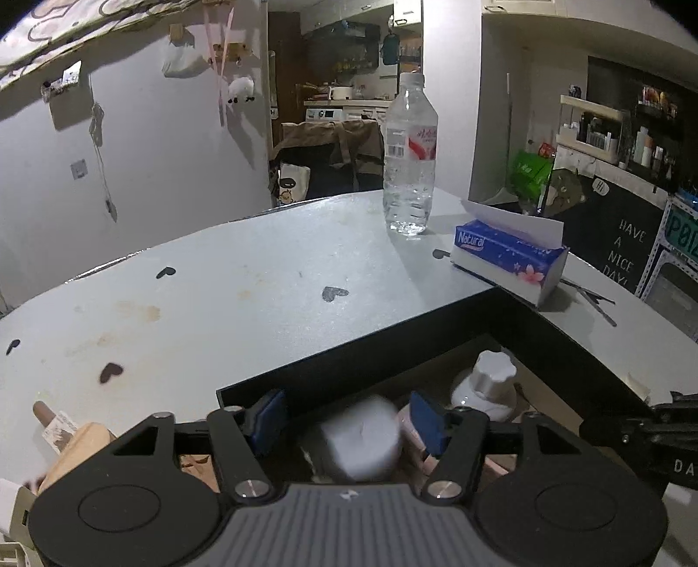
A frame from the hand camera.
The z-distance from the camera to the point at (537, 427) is eighty-three millimetres.
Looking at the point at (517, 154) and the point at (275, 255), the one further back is the point at (517, 154).
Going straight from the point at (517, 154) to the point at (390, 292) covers one thousand eight hundred twenty-six millimetres.
